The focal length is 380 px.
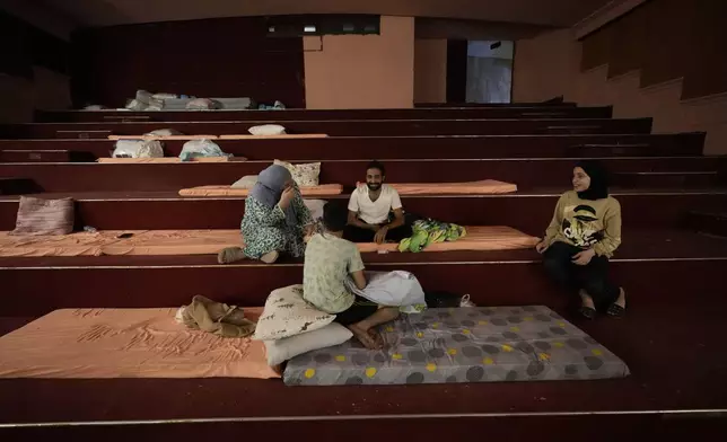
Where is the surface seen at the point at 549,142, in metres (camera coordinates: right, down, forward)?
(1.87, -0.79, 3.78)

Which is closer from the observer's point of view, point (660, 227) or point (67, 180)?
point (660, 227)

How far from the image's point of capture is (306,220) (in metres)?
2.36

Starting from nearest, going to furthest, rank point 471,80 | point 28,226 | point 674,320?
point 674,320, point 28,226, point 471,80

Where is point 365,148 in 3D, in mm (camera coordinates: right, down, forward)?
(17, -736, 3801)

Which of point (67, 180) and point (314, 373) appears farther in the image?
point (67, 180)

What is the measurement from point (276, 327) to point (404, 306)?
670mm

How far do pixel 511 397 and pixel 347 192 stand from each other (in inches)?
89.4

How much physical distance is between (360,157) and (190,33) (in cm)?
426

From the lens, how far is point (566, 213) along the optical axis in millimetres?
2080

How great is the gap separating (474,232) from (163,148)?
3.19m

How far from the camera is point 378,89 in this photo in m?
6.15

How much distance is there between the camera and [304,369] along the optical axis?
144 centimetres

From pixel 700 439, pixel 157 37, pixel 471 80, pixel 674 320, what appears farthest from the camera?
pixel 471 80

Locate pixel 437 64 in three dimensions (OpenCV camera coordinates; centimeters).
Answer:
(137, -290, 697)

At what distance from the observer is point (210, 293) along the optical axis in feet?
6.92

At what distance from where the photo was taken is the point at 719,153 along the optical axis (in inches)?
147

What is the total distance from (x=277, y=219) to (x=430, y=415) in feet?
4.42

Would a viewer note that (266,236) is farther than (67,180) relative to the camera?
No

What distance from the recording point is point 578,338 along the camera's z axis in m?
1.61

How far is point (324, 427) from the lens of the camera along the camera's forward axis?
4.11 feet

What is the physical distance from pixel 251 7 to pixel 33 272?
16.5 ft

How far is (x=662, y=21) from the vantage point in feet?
14.8
